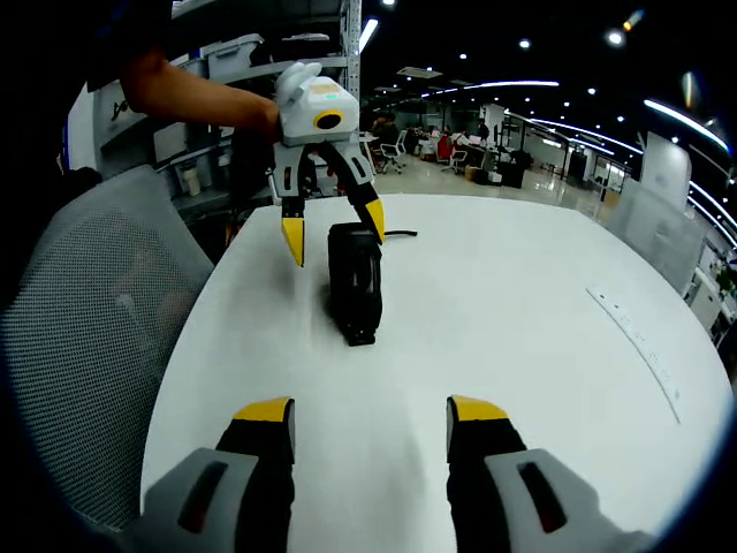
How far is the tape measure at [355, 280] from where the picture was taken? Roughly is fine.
It's 0.21 meters away.

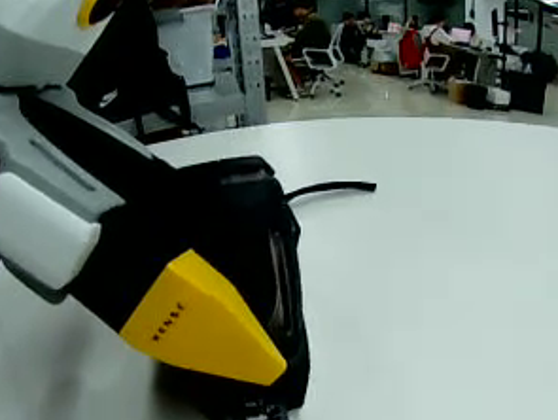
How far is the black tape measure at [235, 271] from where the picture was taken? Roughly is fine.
It's 0.13 meters away.

